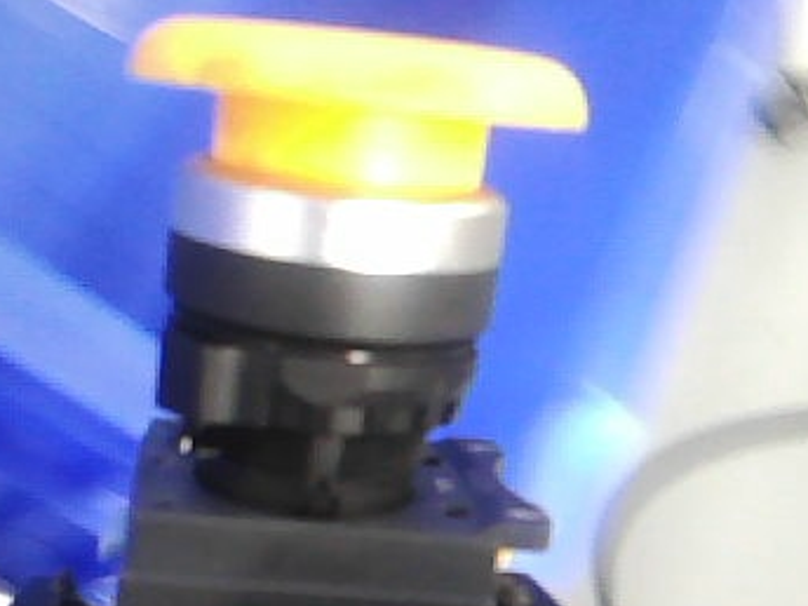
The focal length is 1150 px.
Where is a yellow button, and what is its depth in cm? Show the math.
Location: (330, 109)
Endpoints: (349, 190), (365, 32)
Apparent size = sqrt((365 - 349)^2 + (190 - 32)^2) = 159 px
Physical size: about 1.2 cm
Depth = focal length * physical size / apparent size = 1150 * 1.2 / 159 = 8.7 cm
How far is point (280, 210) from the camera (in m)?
0.09
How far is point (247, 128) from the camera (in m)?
0.09
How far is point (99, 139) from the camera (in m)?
0.36
